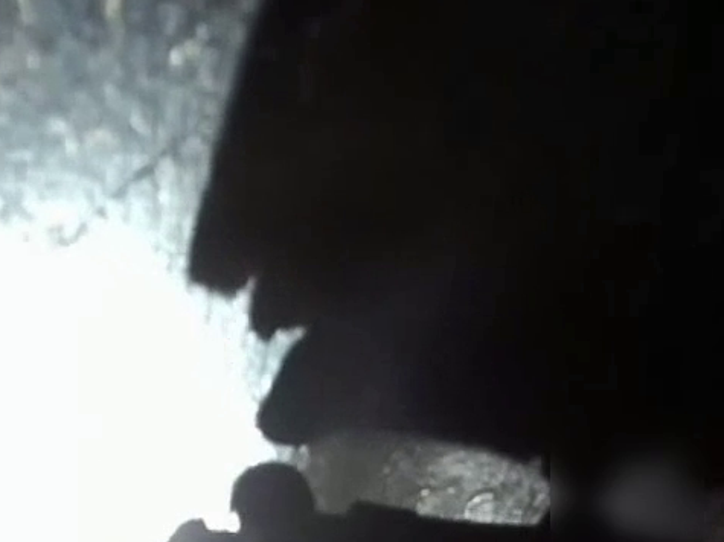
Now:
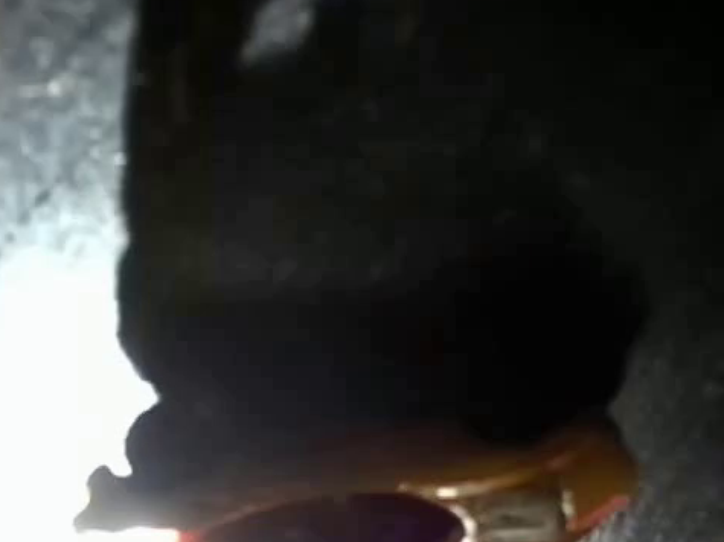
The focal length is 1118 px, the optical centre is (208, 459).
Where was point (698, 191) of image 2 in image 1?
out of view
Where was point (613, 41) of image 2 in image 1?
out of view
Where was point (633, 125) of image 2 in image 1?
out of view
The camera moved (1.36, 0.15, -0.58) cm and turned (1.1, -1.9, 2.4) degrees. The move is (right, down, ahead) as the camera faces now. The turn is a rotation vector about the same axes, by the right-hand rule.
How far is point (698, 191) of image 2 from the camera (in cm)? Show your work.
Match in image 1: out of view, so can't triangulate
Depth ≈ 11.2 cm
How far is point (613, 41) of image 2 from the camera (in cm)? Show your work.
Match in image 1: out of view, so can't triangulate
Depth ≈ 9.8 cm
